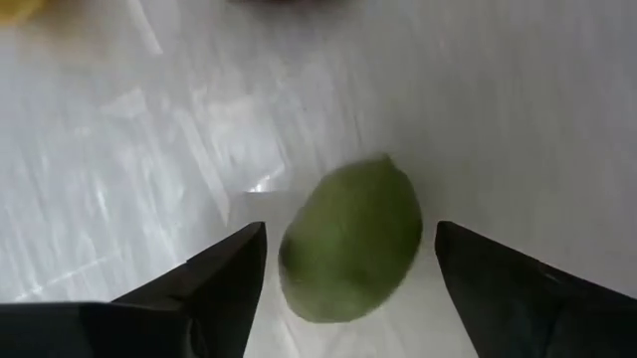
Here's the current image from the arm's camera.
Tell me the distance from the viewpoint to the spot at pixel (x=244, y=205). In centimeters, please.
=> 13.5 cm
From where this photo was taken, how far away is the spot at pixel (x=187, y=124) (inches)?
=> 5.3 in
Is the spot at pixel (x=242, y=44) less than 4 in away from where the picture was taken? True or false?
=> False
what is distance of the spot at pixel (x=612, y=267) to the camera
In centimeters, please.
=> 12.8 cm
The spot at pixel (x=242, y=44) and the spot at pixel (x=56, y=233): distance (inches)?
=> 4.6 in
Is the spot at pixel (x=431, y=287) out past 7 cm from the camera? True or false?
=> True
